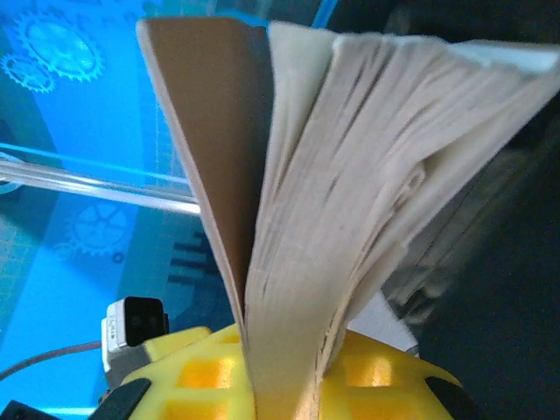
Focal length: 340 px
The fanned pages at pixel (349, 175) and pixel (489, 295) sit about 258 mm from each other.
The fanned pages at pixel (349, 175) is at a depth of 55 mm.
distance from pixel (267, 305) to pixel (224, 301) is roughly 851 mm
